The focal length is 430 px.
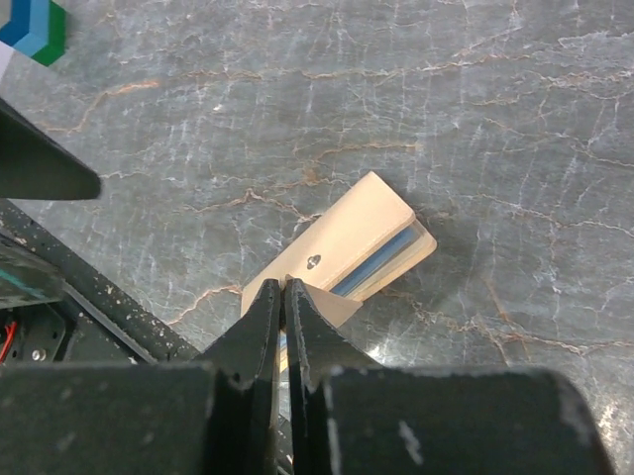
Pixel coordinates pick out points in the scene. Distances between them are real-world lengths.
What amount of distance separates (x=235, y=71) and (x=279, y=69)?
41 millimetres

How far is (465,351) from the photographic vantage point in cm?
21.2

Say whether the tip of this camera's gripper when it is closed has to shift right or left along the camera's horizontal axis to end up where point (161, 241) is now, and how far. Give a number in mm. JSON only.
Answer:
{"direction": "left", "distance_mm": 107}

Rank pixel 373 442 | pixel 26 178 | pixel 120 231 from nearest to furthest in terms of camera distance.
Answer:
pixel 373 442 → pixel 26 178 → pixel 120 231

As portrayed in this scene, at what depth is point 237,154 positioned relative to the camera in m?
0.303

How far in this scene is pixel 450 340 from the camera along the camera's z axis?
21.6cm

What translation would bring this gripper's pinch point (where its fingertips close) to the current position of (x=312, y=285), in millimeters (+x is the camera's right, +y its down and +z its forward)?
(9, 4, 48)

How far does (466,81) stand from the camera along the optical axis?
242 mm

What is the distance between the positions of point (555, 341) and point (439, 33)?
18.0 cm

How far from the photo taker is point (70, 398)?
0.031 meters

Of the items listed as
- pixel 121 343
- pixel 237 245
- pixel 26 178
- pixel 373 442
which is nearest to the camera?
pixel 373 442

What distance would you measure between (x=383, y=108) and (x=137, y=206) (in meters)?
0.208

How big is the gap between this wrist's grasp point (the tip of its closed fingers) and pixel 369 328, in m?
0.100

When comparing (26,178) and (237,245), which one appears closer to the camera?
(26,178)

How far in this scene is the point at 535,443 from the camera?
0.031m

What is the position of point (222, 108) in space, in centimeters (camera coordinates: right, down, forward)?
(-7.2, -9.8, 31.9)

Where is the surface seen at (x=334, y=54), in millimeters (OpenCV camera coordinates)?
(11, -121, 285)

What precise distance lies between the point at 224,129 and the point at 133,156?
97 millimetres

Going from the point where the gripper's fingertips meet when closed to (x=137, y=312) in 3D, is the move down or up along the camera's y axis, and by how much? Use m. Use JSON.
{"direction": "down", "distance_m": 0.040}

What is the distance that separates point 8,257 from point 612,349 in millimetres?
237

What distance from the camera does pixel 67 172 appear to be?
209 millimetres

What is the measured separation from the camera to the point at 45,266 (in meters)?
0.143

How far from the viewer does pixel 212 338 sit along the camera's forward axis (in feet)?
0.913

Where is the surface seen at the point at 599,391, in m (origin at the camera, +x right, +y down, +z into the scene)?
(0.119, 0.065, 0.187)

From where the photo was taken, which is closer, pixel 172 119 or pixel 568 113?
pixel 568 113

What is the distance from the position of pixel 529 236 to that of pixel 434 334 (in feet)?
0.217

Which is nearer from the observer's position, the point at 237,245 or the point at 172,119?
the point at 237,245
